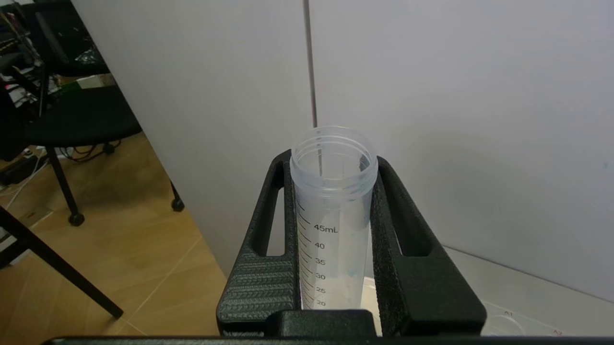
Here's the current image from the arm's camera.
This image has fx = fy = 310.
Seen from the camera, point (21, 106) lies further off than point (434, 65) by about 179.9 centimeters.
